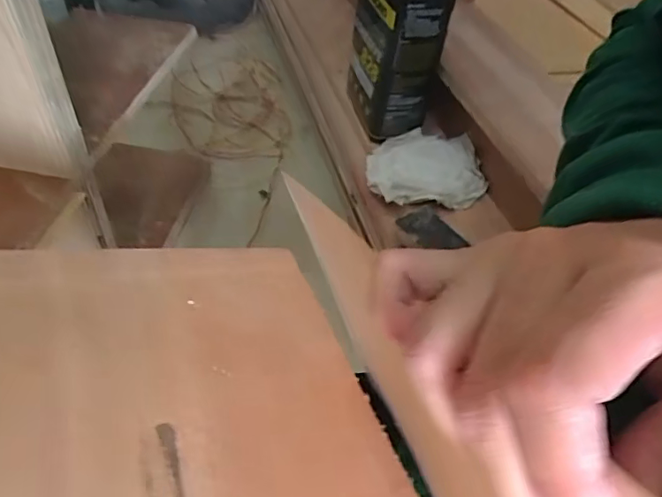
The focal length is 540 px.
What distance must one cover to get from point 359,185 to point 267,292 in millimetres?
457

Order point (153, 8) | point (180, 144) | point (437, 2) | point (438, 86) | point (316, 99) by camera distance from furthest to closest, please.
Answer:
point (153, 8)
point (180, 144)
point (316, 99)
point (438, 86)
point (437, 2)

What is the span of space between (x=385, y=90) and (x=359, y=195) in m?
0.164

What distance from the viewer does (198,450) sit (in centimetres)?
29.4

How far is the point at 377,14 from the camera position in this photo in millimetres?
744

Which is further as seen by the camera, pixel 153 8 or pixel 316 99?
pixel 153 8

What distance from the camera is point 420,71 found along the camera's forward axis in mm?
776

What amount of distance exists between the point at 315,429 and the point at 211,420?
64 mm

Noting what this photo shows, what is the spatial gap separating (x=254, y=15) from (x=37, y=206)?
1150mm

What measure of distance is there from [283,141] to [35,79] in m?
0.651

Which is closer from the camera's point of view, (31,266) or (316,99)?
(31,266)

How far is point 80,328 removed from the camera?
0.331 m

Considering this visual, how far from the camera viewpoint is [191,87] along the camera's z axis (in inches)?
47.76

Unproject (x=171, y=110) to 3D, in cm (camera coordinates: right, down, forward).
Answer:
(-35.2, -30.4, 118.7)

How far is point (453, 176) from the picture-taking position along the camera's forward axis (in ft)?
2.598

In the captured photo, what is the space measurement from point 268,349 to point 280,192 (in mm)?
659

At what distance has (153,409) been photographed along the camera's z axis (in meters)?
0.303

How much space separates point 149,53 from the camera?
755 mm

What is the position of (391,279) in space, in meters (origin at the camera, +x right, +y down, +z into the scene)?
(0.019, 0.010, 0.164)

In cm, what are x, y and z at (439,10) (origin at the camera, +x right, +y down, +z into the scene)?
(14.4, -31.4, 70.8)

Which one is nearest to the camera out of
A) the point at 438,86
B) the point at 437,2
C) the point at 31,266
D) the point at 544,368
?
the point at 544,368

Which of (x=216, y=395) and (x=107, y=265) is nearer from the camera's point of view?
(x=216, y=395)

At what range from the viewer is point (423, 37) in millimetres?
731
